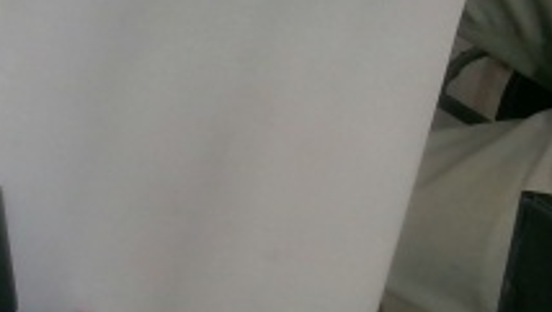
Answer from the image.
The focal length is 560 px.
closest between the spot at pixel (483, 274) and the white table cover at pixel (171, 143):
The white table cover at pixel (171, 143)
